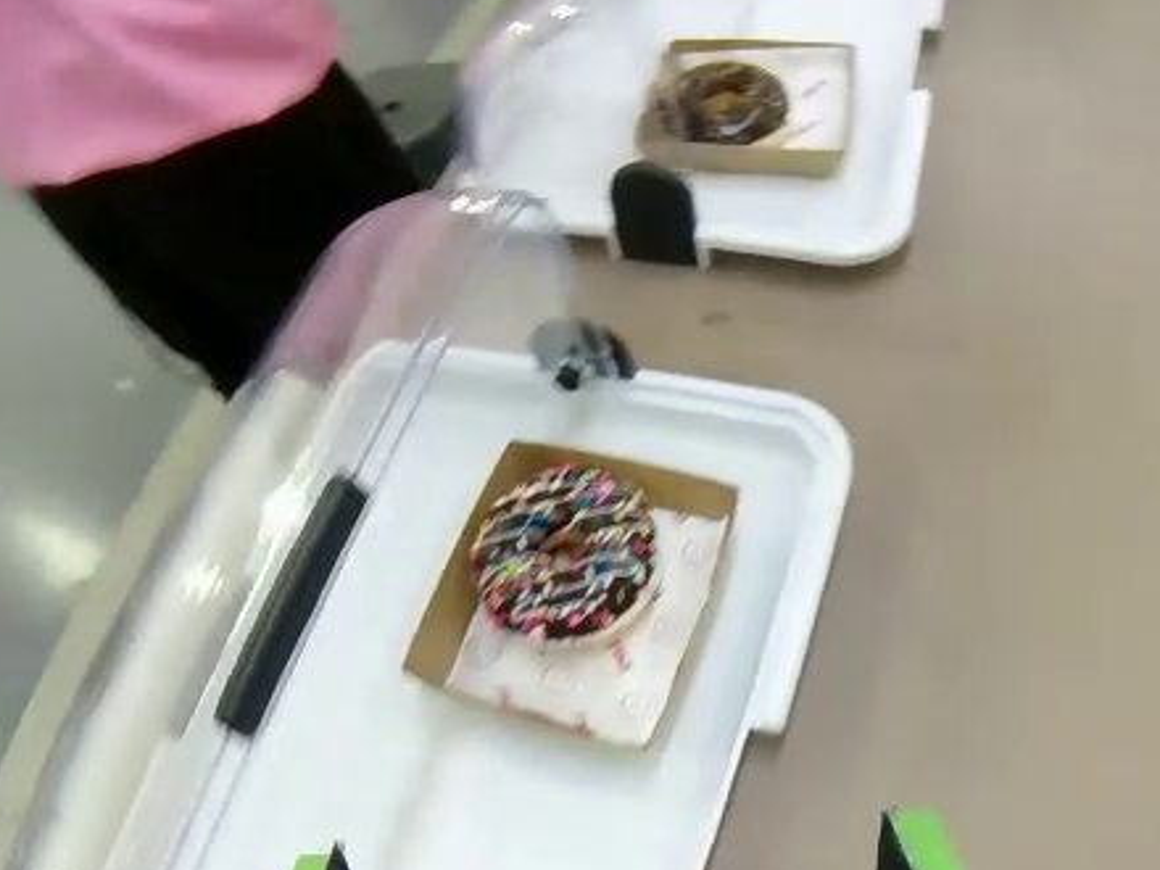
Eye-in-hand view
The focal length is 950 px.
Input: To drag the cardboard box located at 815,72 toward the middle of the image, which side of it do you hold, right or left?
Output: Left.
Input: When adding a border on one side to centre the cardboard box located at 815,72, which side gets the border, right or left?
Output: Right.
